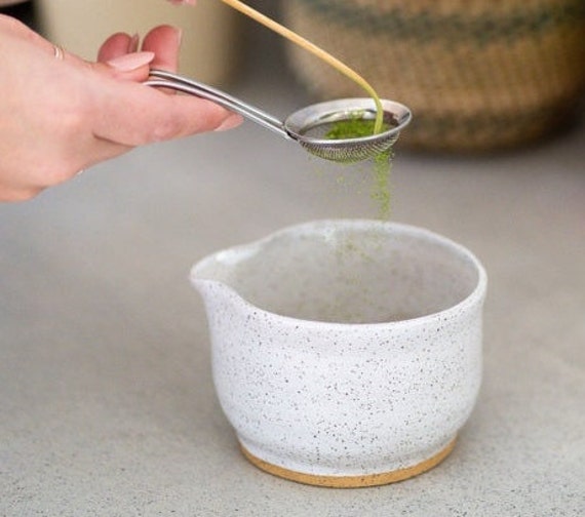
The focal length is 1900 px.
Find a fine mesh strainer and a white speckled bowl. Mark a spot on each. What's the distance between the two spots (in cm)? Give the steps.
Fine mesh strainer: at (307, 119), depth ~ 88.8 cm
White speckled bowl: at (345, 349), depth ~ 81.7 cm
Gap across the image ~ 10.5 cm
Depth gap = 88.8 - 81.7 = 7.1 cm
Distance = sqrt(gap across the image**2 + depth gap**2) = sqrt(10.5**2 + 7.1**2) = 12.7 cm
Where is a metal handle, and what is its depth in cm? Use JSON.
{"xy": [216, 97], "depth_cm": 84.7}
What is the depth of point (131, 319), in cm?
104.8
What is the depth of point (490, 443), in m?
0.90
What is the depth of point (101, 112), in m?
0.79
